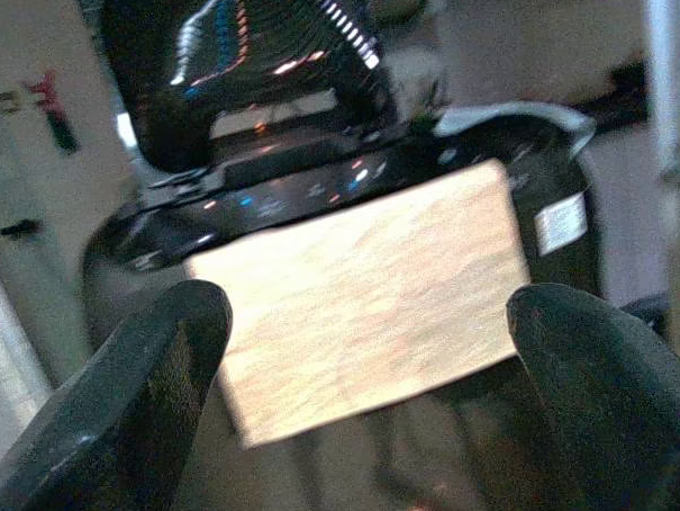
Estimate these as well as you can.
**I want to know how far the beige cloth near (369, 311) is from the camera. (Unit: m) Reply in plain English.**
Measured from the camera, the beige cloth near (369, 311) is 0.417 metres away.

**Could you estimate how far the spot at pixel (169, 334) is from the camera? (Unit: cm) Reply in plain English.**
The spot at pixel (169, 334) is at a depth of 7.3 centimetres.

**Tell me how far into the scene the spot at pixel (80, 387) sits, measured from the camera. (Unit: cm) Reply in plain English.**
The spot at pixel (80, 387) appears at a camera distance of 6.3 centimetres.

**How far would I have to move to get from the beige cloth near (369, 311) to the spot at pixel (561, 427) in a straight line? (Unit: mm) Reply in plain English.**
The 3D distance between the beige cloth near (369, 311) and the spot at pixel (561, 427) comes to 333 millimetres.

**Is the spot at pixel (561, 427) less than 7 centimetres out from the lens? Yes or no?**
No.

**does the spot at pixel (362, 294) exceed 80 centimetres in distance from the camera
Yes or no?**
No.

